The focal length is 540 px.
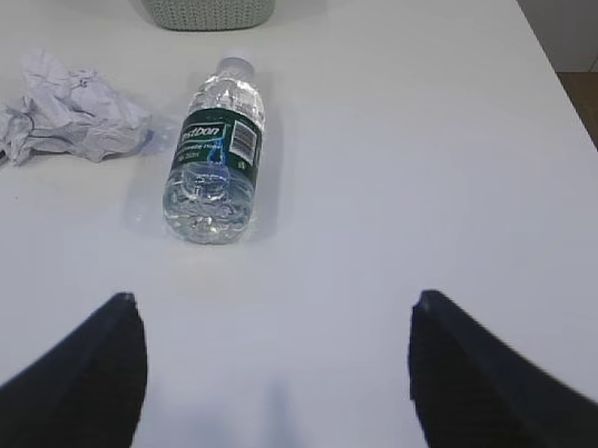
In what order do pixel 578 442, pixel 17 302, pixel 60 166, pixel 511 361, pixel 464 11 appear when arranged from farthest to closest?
1. pixel 464 11
2. pixel 60 166
3. pixel 17 302
4. pixel 511 361
5. pixel 578 442

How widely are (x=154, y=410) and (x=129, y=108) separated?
8.72 inches

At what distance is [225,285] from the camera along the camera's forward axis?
14.77 inches

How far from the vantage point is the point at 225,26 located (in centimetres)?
54.7

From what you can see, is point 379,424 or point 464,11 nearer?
point 379,424

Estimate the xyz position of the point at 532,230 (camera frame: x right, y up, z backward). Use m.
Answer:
(0.174, -0.005, -0.417)

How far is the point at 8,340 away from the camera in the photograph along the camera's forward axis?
0.34m

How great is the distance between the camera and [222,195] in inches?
14.10

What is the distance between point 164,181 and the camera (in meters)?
0.42

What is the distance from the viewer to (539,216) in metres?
0.43

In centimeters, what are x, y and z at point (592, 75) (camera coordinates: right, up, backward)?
(83.5, 42.6, -157.6)

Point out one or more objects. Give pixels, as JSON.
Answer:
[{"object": "water bottle", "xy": [213, 152]}]

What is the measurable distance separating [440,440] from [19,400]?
0.239ft

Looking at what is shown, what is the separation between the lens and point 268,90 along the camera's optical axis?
0.50m

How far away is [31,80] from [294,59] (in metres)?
0.23

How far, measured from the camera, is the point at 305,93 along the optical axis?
1.626ft

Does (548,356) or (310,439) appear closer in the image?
(310,439)

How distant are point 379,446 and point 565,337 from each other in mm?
145
